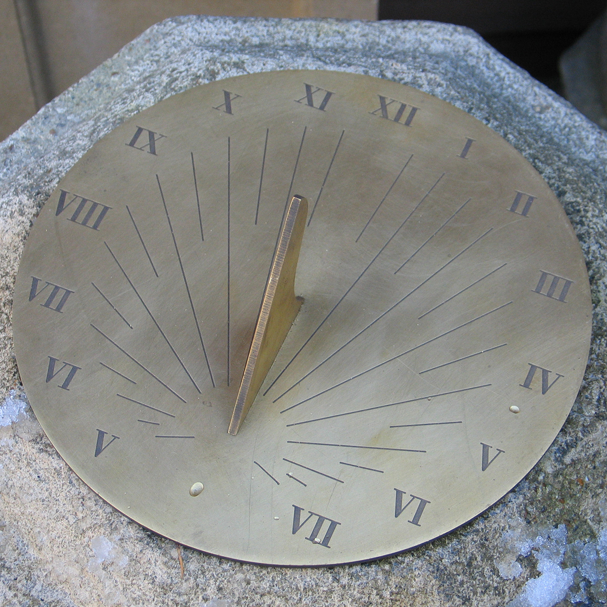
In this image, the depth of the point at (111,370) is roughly 408 millimetres.
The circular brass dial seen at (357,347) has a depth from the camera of 417 millimetres.
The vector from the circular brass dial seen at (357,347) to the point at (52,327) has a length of 132 millimetres.
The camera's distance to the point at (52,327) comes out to 415 millimetres.
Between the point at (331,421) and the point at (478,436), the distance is 61 millimetres.
